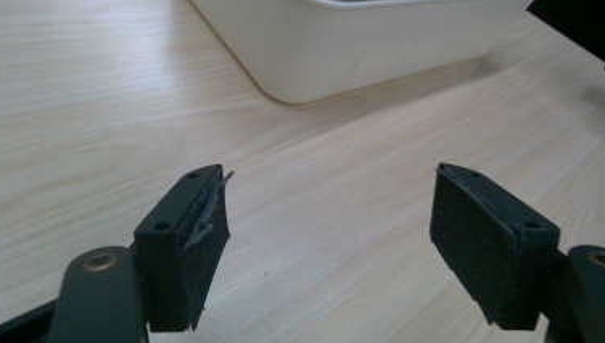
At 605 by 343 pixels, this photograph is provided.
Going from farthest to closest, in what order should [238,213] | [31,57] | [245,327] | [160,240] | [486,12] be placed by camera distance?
1. [486,12]
2. [31,57]
3. [238,213]
4. [245,327]
5. [160,240]

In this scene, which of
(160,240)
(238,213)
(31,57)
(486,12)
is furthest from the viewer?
(486,12)

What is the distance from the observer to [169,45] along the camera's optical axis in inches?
9.39

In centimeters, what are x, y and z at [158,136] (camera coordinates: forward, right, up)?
(19.1, -7.9, 2.0)

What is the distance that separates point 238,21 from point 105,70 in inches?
3.44

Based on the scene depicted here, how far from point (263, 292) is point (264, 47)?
0.452 ft

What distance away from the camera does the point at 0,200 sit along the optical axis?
146 millimetres

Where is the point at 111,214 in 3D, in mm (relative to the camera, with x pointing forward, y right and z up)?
(157, -87, -20)

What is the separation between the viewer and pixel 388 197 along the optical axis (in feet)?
0.703

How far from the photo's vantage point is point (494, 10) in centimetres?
28.1

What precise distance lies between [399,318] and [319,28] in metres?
0.152

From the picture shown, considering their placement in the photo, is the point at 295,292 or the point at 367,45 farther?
the point at 367,45

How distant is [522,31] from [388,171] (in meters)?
0.405

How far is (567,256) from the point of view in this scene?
0.066 m

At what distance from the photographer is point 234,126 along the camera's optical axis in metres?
0.211

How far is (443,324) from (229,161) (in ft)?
0.453

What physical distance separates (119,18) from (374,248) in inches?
9.05

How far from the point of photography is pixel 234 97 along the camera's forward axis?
0.744 ft

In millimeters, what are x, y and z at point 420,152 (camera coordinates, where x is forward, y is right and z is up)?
(250, 84, 14)

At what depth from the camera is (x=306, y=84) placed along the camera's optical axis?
8.62 inches

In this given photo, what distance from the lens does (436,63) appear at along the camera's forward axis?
30.6 centimetres

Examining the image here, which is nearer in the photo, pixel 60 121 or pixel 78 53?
pixel 60 121
